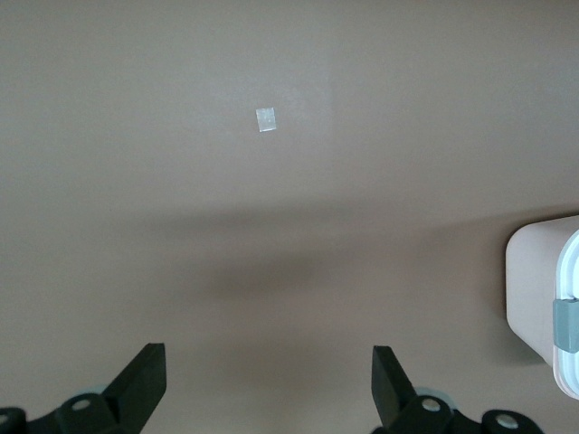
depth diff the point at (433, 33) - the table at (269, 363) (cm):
-9
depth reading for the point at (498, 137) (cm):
51
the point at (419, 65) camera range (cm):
48
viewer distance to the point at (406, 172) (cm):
51
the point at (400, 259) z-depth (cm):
54
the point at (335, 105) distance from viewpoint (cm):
48
